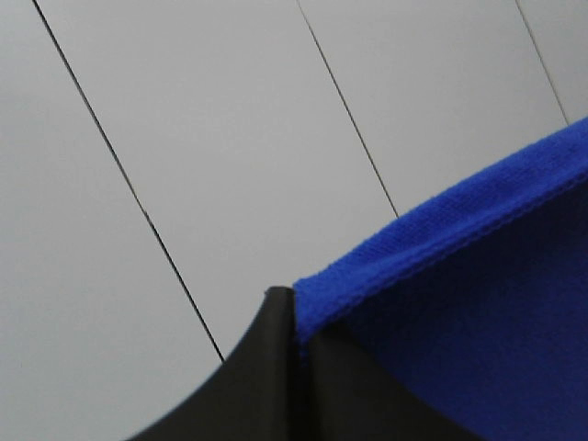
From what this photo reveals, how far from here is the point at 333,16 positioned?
824 mm

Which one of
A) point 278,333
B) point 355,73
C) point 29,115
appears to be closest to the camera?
point 278,333

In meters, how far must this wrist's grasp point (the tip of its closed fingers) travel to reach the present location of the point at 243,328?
0.718

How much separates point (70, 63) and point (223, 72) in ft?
0.802

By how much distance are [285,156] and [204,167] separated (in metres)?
0.144

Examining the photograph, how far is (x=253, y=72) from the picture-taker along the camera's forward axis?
0.797 metres

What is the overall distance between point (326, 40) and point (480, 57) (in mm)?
303

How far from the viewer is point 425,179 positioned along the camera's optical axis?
0.862 meters

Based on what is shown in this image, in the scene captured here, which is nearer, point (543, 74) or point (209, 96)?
point (209, 96)

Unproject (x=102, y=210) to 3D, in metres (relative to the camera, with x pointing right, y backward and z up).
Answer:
(-0.312, -0.750, -0.017)

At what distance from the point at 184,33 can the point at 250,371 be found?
2.563 feet

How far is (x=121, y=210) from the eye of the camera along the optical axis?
0.756m

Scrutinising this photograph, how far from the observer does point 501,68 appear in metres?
0.884

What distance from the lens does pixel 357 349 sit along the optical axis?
0.281 feet

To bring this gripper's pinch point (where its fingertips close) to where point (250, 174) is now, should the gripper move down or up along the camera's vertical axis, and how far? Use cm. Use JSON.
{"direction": "up", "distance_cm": 7.8}

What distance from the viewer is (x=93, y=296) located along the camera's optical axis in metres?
0.751

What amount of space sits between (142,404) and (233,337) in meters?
0.183

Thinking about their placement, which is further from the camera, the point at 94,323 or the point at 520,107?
the point at 520,107

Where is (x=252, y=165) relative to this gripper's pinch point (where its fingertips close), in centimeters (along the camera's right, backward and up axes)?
(-7.1, -68.0, 9.3)

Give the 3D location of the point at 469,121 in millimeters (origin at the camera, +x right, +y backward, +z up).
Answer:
(341, -874, 151)

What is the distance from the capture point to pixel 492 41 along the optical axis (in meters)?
0.881

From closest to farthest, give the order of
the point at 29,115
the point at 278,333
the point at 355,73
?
the point at 278,333 < the point at 29,115 < the point at 355,73

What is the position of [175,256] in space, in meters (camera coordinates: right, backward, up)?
(-0.200, -0.777, -0.097)

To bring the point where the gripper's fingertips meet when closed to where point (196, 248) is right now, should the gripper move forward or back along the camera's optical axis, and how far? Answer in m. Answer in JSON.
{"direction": "forward", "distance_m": 0.664}

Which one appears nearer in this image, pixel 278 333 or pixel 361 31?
pixel 278 333

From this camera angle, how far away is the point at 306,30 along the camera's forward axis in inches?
32.05

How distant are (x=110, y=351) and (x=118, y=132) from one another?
1.190 feet
